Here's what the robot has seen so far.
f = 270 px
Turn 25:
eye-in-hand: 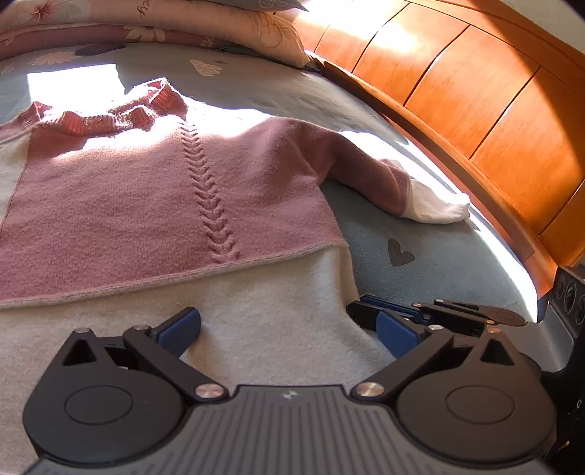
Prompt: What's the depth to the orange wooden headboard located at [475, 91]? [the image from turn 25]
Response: 499 mm

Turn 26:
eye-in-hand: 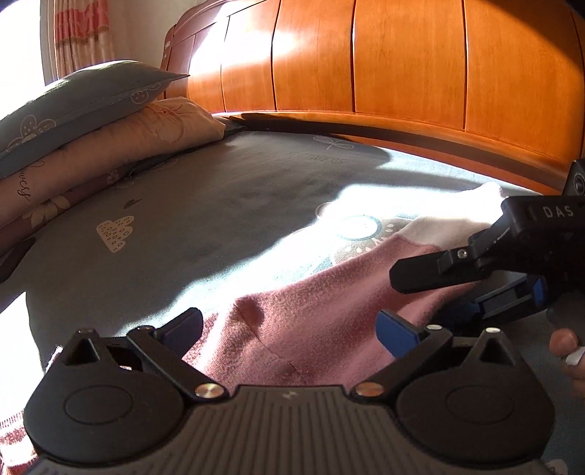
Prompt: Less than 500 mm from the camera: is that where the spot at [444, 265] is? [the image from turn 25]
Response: yes

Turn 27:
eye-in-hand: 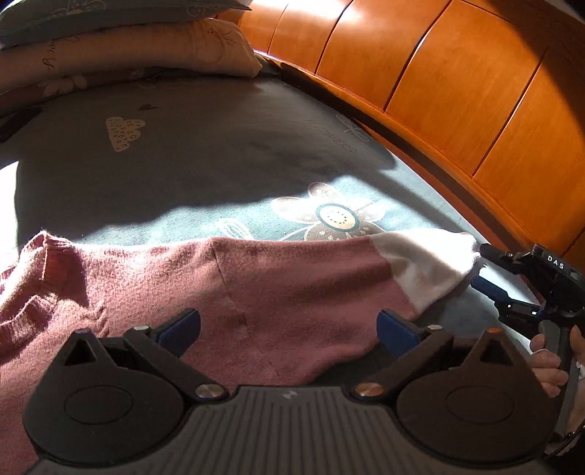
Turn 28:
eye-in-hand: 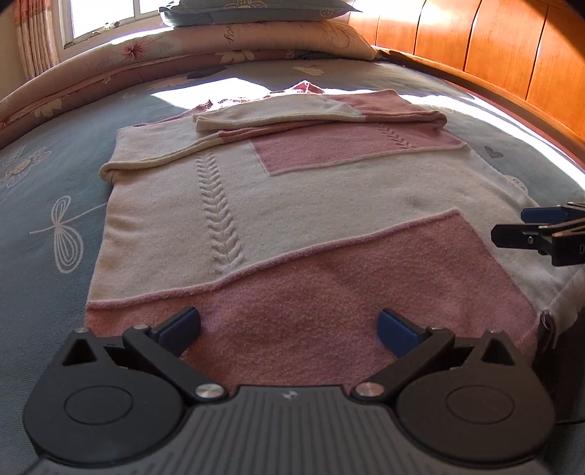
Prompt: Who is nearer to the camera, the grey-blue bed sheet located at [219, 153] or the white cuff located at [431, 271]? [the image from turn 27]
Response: the white cuff

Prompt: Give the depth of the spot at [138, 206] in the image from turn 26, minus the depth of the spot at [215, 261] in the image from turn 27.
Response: 209 mm

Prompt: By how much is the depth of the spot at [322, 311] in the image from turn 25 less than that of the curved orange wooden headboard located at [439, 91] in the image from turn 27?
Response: 269 mm

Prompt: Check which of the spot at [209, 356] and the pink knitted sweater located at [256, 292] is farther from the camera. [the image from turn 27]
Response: the pink knitted sweater located at [256, 292]

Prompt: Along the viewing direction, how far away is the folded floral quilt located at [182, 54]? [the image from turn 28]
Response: 707 mm

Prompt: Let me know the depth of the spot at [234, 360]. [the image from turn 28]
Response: 132 mm

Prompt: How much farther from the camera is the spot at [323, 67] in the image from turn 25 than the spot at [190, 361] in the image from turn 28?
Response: 746 mm

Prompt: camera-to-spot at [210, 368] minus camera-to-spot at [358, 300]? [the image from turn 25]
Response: -73 mm

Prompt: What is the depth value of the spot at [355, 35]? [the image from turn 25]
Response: 765 mm

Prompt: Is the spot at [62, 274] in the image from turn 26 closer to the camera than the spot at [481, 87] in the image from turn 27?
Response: yes

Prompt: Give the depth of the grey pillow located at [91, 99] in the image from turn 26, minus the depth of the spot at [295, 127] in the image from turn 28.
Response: 138 mm

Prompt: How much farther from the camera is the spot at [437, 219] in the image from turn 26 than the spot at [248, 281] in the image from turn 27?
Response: 60 mm

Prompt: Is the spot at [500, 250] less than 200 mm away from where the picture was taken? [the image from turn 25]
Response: no

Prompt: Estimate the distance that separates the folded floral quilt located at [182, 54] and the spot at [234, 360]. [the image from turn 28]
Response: 976 mm

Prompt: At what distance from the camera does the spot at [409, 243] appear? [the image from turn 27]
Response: 349 mm

